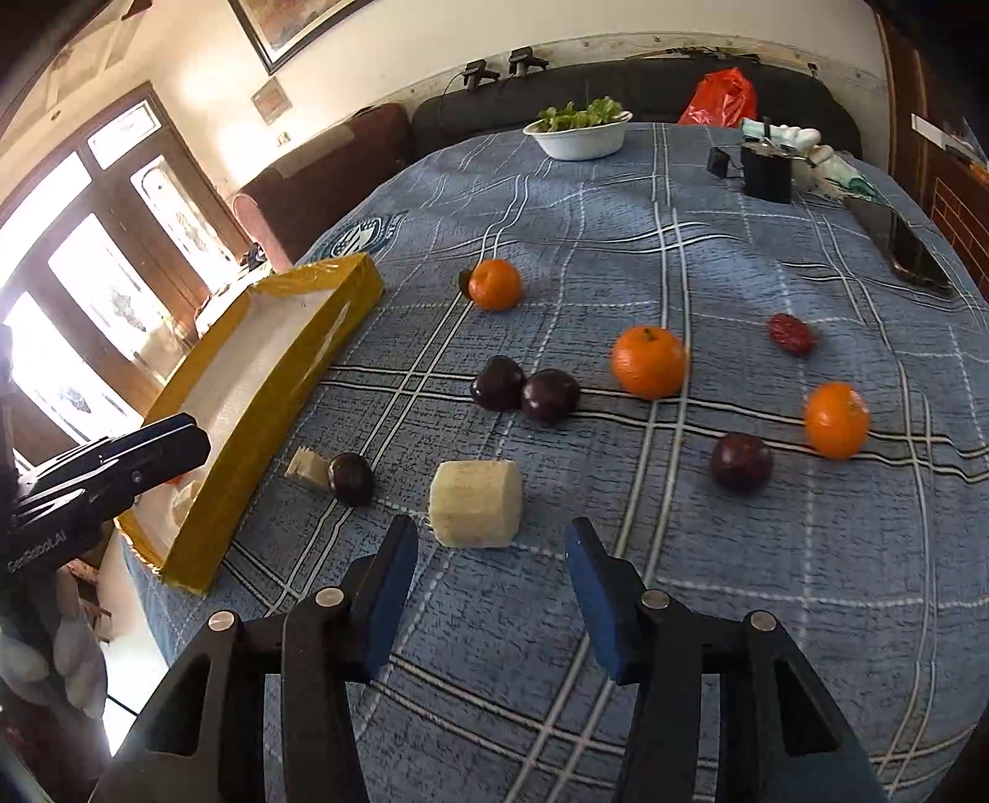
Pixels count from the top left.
Query: How much is the width of the bigger pale chunk seen at x=476, y=504? Use mm.
Result: 38 millimeters
Query: What's the as-the-crow-flies distance from the bigger pale chunk seen at x=476, y=504 to the red date seen at x=792, y=334? Use mm.
Result: 188 millimeters
